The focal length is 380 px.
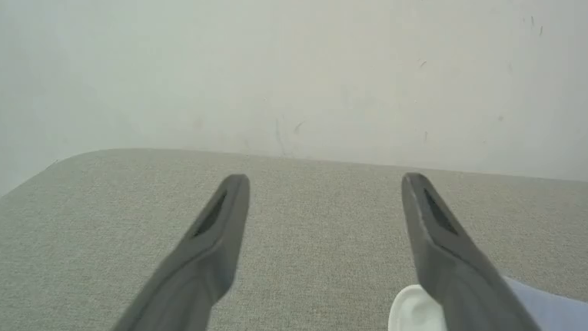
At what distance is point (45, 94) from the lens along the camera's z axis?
68.5 centimetres

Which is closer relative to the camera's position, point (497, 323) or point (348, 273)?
point (497, 323)

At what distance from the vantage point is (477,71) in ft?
1.878

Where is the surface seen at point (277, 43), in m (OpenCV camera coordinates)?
(-0.027, -0.192, 0.589)

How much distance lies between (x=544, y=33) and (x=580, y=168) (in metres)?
0.277

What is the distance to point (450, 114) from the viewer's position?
61.6 centimetres

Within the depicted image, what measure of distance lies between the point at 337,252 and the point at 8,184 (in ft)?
2.502

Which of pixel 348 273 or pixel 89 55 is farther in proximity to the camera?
pixel 89 55

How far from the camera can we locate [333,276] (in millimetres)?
310

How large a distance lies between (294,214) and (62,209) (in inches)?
9.43

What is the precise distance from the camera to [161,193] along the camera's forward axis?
43.4 cm

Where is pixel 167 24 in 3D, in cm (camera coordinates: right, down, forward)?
(-19.8, -22.0, 59.5)

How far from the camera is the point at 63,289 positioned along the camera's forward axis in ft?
1.033

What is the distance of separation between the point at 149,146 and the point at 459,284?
712 millimetres

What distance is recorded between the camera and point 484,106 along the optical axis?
60.1cm

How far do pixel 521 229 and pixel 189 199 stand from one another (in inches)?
13.39

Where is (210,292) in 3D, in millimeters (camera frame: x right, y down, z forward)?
(-17, 25, 81)

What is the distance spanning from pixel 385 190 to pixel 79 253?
29.8 cm

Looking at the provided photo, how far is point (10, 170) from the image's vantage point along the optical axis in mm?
787

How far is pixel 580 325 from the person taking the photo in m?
0.258

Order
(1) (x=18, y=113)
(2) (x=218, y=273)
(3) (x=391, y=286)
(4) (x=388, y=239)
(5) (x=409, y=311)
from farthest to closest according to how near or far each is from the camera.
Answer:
(1) (x=18, y=113), (4) (x=388, y=239), (3) (x=391, y=286), (5) (x=409, y=311), (2) (x=218, y=273)

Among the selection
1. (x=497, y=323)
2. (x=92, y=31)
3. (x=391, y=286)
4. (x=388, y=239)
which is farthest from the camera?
(x=92, y=31)

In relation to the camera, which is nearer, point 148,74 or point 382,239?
point 382,239
